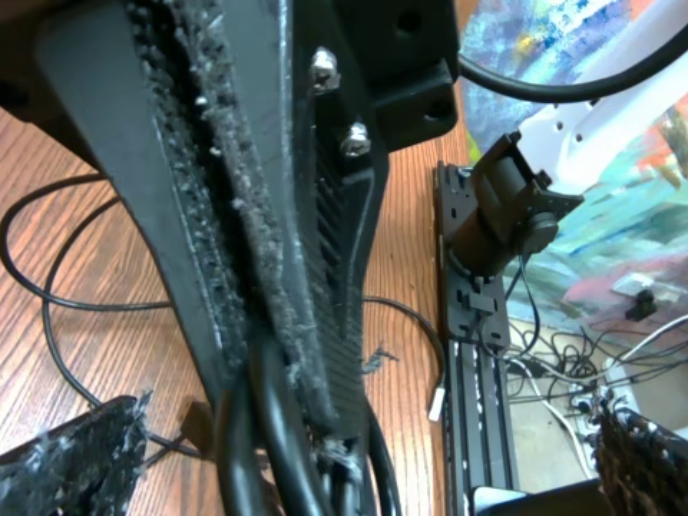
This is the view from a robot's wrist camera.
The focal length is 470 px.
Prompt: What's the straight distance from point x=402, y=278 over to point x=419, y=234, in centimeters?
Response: Close to 6.9 centimeters.

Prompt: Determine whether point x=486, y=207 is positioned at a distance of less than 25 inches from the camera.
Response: Yes

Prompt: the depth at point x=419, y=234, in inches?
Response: Estimated at 20.7 inches.

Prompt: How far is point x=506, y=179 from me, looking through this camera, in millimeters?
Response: It's 379 millimeters away.

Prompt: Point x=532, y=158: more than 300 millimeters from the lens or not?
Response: Yes

